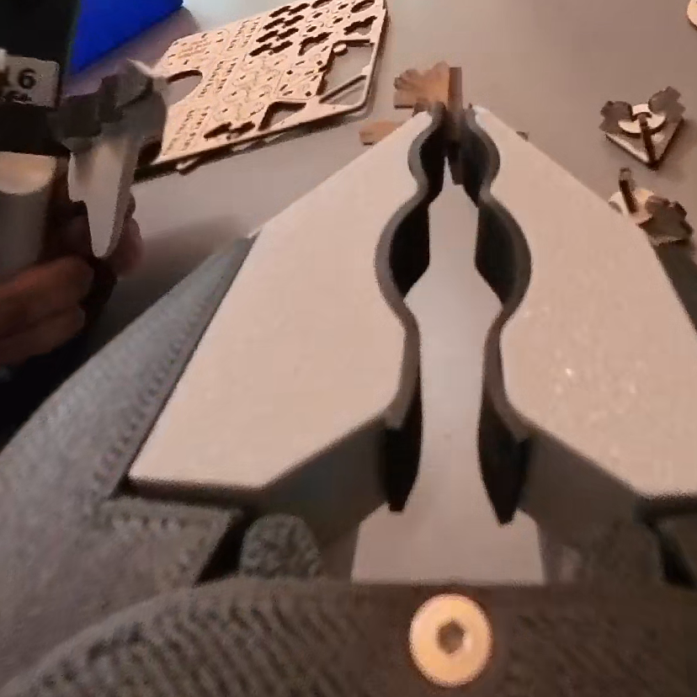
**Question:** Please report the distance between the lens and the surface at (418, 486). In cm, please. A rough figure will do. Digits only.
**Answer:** 20

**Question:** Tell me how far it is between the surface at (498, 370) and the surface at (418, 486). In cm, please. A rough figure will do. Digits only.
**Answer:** 13

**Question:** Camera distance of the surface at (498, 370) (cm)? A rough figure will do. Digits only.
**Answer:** 8

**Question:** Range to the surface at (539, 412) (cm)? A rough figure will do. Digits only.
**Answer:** 7

